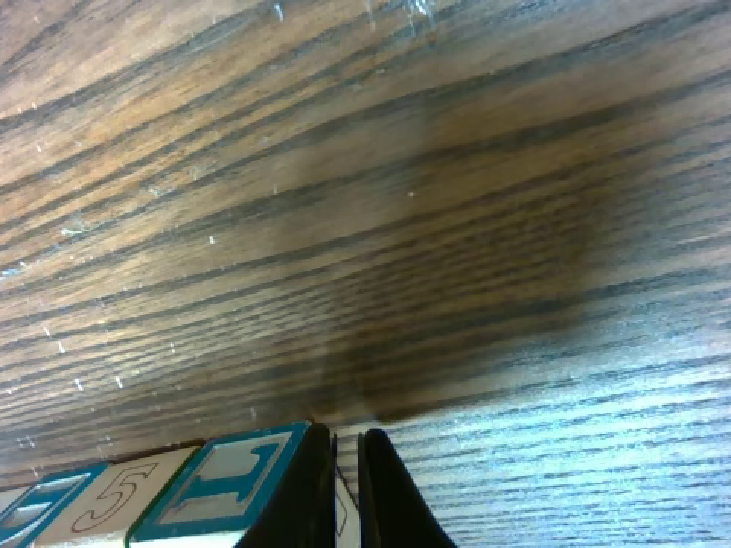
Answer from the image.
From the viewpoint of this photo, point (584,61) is 7 centimeters away.
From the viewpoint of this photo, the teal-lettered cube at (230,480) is 10 centimeters away.
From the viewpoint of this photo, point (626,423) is 9 centimeters away.
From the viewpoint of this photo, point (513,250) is 9 centimeters away.
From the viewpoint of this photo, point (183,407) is 12 centimeters away.
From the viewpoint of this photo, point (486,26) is 7 centimeters away.
